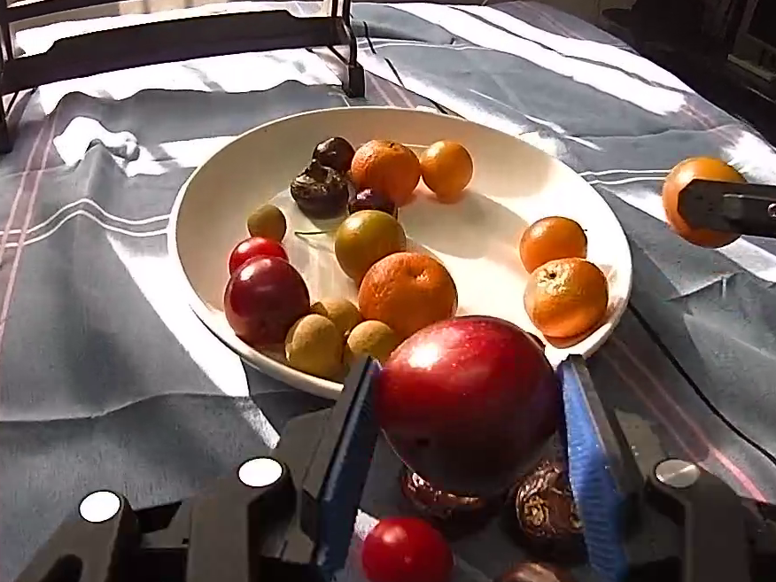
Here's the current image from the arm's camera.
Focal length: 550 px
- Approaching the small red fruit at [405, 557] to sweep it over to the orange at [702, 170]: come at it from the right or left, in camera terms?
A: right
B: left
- B
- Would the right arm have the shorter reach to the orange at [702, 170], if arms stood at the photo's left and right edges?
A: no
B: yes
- B
